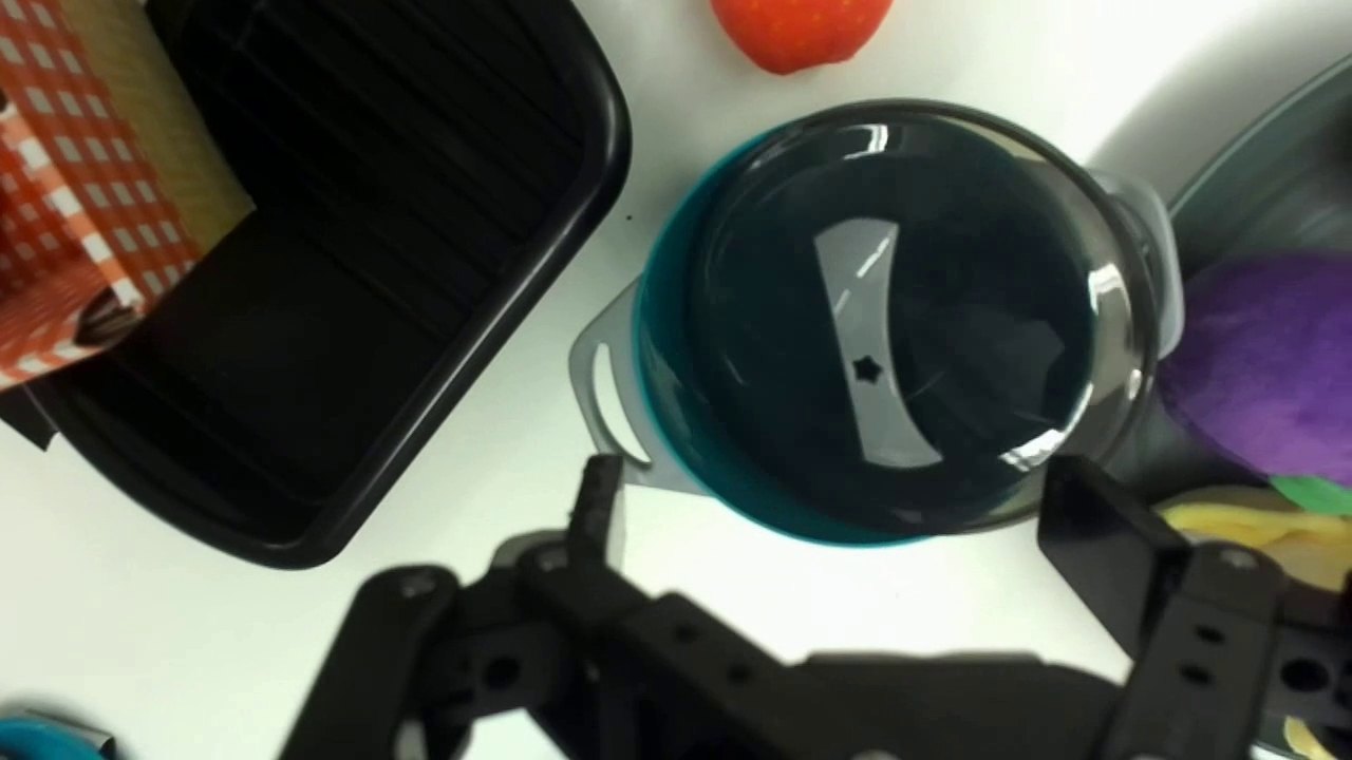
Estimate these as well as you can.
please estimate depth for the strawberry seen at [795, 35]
8 inches
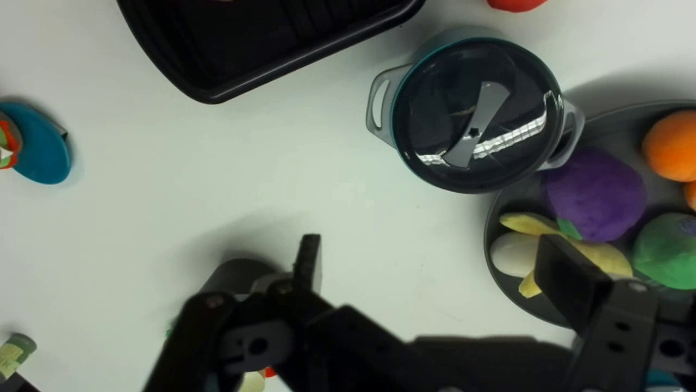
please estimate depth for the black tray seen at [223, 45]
14 inches
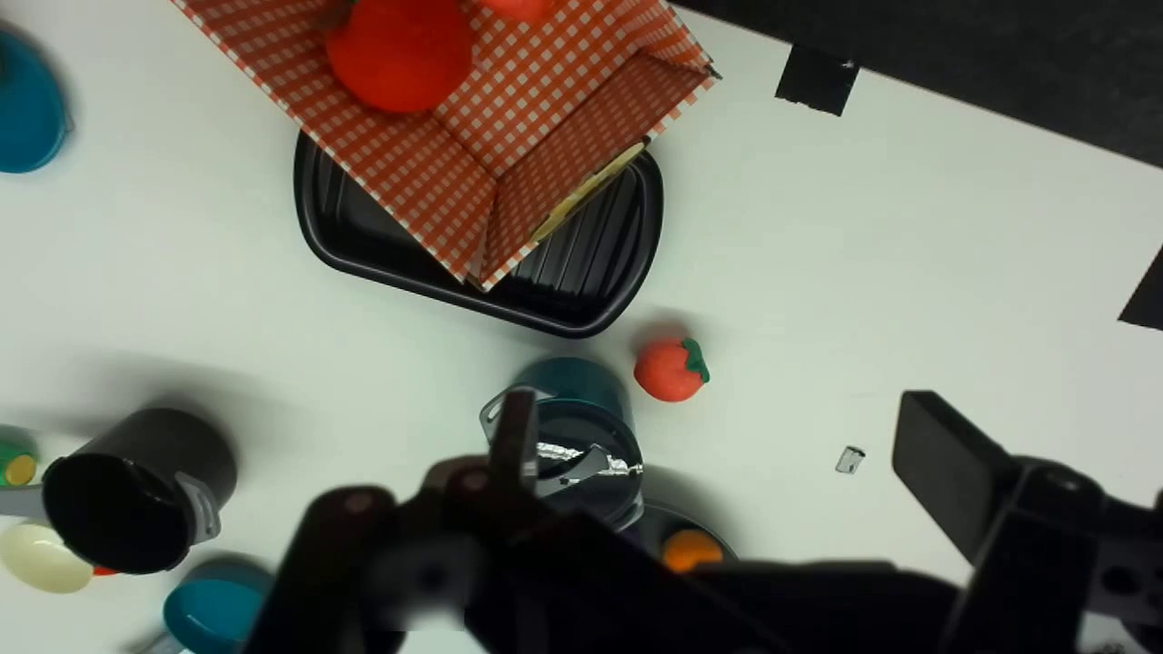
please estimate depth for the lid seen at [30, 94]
18 inches
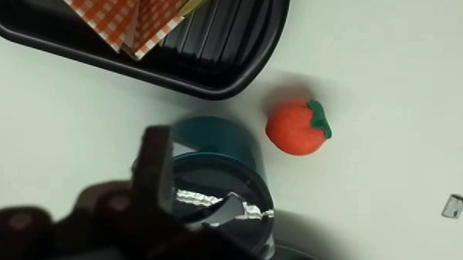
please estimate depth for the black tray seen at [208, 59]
20 inches
